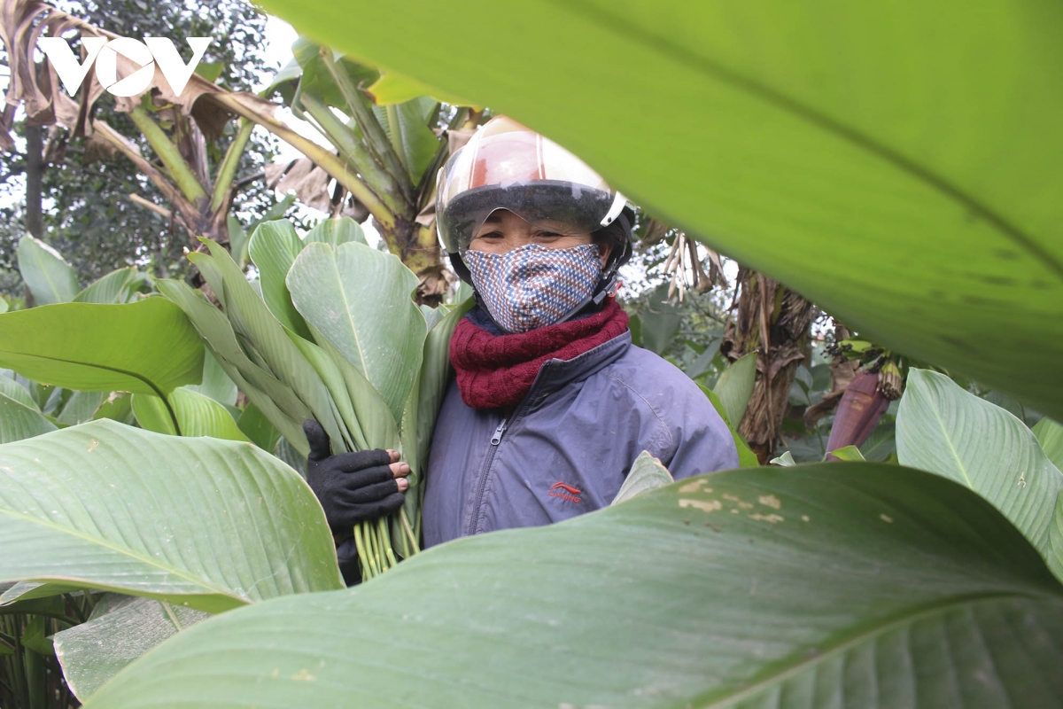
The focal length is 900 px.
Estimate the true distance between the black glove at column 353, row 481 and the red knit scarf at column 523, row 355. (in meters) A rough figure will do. Around 0.32 m.
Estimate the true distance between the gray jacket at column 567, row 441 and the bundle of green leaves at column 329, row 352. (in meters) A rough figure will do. Around 0.35 m.
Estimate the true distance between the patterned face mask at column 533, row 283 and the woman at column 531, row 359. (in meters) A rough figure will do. Around 0.13 m.
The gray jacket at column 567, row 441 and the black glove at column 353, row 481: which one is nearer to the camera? The black glove is in front.
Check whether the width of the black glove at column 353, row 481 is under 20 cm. yep
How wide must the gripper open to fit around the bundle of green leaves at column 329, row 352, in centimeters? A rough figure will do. Somewhere near 23 cm.
